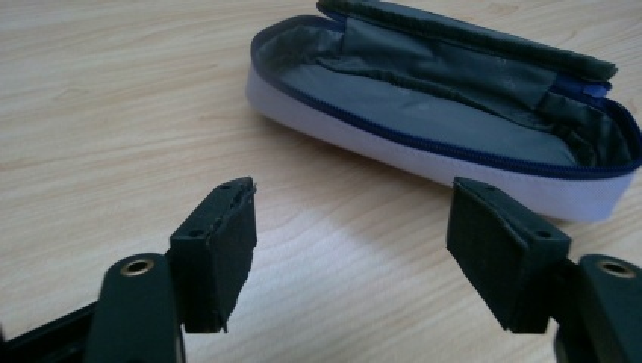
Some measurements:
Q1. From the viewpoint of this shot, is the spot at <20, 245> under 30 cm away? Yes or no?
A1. yes

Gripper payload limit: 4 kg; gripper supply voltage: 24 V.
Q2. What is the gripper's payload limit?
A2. 4 kg

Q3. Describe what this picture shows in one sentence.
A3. An open, empty zipped case with a grey lining sits on a light wood-grain surface, with two black gripper jaws in the foreground.

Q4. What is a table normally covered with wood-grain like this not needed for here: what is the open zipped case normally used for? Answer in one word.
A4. Storage

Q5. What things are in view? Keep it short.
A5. Zipped case, gripper jaws, wooden surface

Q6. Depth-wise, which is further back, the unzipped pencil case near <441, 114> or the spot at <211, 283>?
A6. unzipped pencil case near <441, 114>

